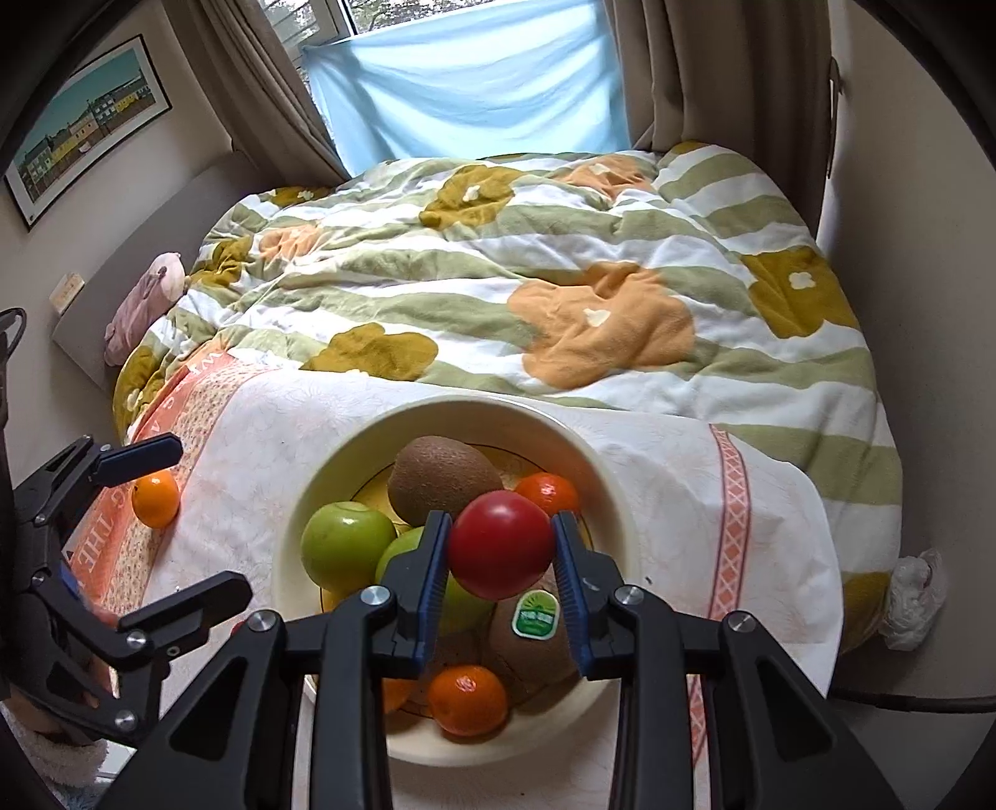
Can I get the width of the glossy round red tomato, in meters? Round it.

0.03 metres

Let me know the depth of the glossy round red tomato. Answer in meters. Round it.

0.10 metres

